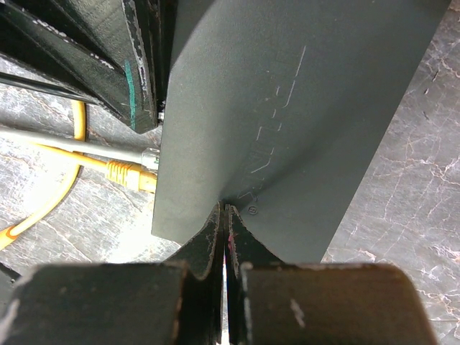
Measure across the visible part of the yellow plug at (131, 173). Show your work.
True span ≈ 1.4 cm
Edge pixels: (129, 187), (133, 163)
Span in pixels = √((133 − 129)² + (187 − 163)²) = 24 px
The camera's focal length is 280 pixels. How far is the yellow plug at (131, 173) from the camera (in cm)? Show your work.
Distance = focal length × true span ÷ span in pixels = 280 × 1.4 ÷ 24 = 16.3 cm
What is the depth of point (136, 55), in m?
0.105
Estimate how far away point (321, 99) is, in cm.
12.2
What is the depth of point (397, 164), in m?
0.153
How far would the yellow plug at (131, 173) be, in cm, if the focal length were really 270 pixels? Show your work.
Distance = focal length × true span ÷ span in pixels = 270 × 1.4 ÷ 24 = 15.8 cm
